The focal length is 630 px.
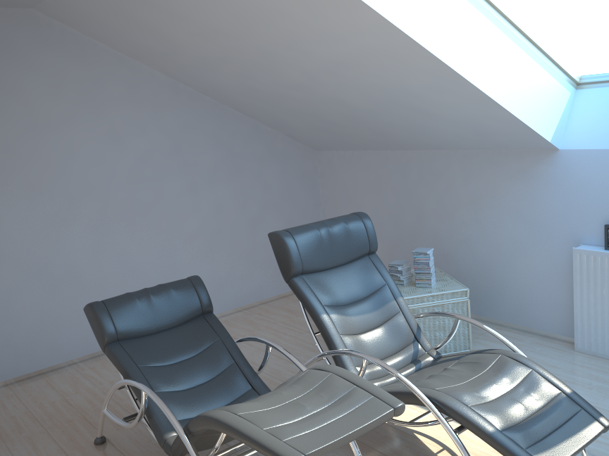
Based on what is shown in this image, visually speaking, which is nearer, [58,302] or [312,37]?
[312,37]

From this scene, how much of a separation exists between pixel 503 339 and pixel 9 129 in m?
3.99

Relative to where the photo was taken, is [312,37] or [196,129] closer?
[312,37]

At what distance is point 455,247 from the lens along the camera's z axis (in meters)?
5.53

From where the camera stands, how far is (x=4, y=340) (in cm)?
510

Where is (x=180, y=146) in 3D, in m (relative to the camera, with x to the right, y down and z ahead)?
(-1.16, -0.76, 5.86)

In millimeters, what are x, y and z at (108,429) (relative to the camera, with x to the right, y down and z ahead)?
(-1299, 1337, 4203)

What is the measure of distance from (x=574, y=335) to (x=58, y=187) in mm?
4254

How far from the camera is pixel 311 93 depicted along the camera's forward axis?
4.98 m

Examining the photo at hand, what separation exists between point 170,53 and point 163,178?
4.03 feet

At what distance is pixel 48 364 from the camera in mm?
5320

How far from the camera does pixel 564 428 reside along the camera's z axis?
2.92m

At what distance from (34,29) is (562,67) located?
4067 mm

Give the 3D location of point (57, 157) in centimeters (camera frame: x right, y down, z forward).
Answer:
(-203, -58, 521)

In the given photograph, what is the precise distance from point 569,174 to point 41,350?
443cm

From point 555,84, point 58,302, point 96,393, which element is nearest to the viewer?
point 555,84

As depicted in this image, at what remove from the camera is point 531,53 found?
4.23 metres

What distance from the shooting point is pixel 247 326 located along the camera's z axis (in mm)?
5943

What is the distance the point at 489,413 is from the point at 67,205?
152 inches

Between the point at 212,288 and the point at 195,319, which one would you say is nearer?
the point at 195,319

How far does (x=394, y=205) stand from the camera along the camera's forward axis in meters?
6.04

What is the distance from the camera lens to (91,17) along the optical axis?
15.6 feet

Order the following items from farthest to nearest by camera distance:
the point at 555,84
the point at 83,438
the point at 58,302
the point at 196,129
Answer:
the point at 196,129, the point at 58,302, the point at 555,84, the point at 83,438
